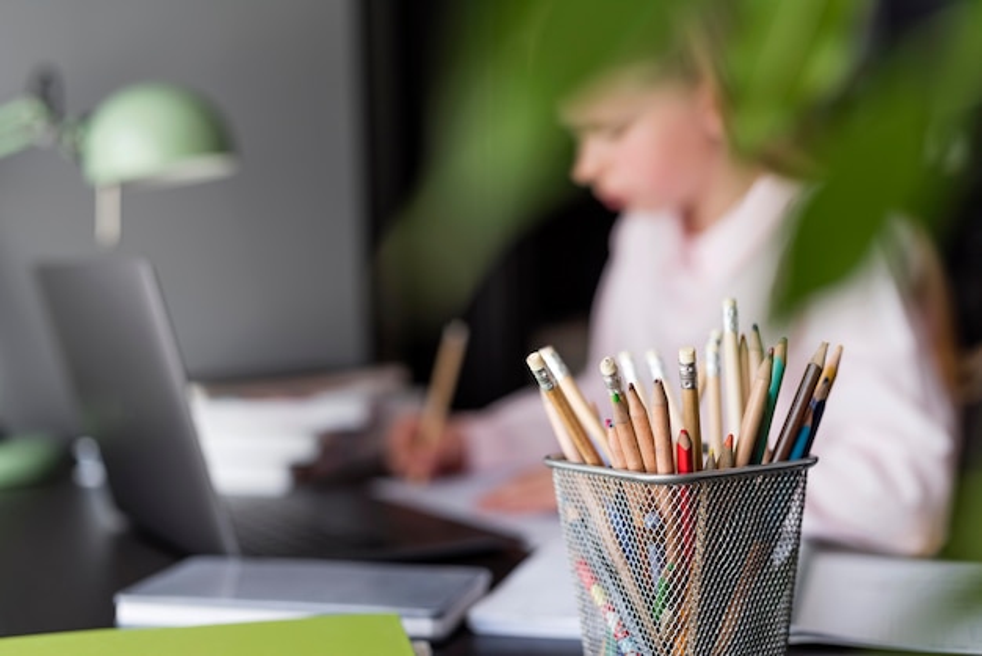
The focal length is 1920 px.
**Question:** Please tell me whether the pen in hand or the wooden pencil at (731, 368) is farther from the camera.
**Answer:** the pen in hand

**Question:** What's the range from the camera to the laptop at (171, 454) in m?
**Answer:** 1.21 meters

**Question:** In terms of distance to the camera, which is greater: the surface at (606, 60) or the surface at (206, 319)?
**Answer:** the surface at (206, 319)

**Question:** Depth-wise, the surface at (269, 69) or the surface at (697, 327): which comes first?
**Answer:** the surface at (697, 327)

**Question:** How far are the laptop at (171, 454) and the wooden pencil at (731, 368) from each other in m?
**Answer:** 0.42 meters

